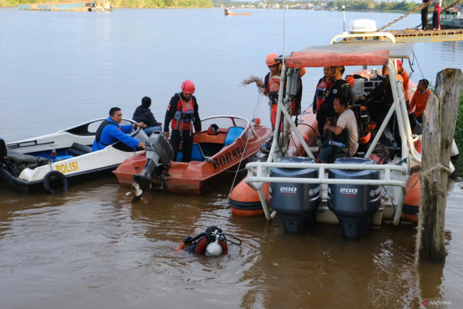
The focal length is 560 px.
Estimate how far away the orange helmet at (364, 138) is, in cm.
777.7
